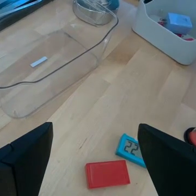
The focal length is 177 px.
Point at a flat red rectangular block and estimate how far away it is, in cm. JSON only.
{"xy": [108, 174], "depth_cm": 25.8}
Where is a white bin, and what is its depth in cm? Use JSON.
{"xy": [180, 32], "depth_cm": 42.7}
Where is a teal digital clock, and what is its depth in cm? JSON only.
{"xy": [131, 149], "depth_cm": 28.7}
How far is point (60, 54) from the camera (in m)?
0.40
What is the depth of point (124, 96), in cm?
35.7
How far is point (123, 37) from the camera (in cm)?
45.9
